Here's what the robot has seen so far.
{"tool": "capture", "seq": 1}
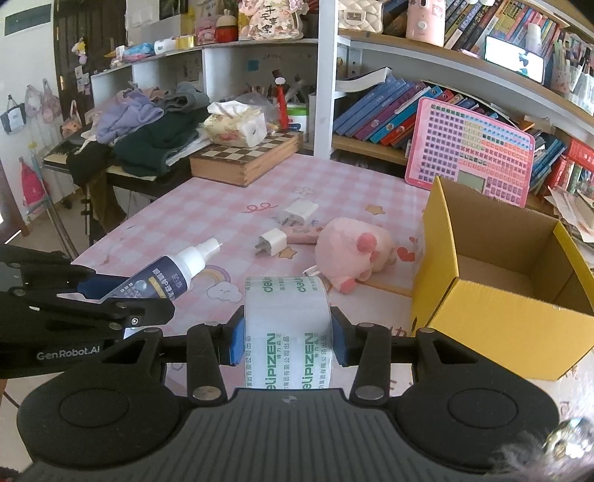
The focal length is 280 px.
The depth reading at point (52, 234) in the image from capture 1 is 1409 millimetres.
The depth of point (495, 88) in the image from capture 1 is 525 millimetres.
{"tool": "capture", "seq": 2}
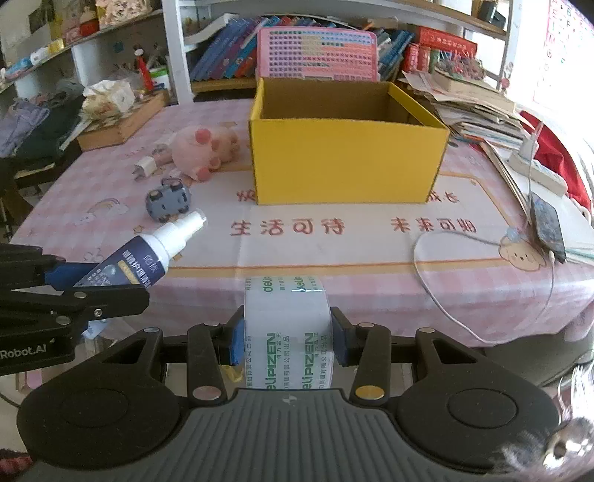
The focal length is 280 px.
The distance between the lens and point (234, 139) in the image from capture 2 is 415 millimetres.
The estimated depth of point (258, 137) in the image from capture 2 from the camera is 286 millimetres.
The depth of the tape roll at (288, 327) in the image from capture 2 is 125 millimetres.
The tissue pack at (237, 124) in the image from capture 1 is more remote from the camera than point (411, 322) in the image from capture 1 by 253 millimetres.
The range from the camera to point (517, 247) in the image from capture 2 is 305 millimetres.
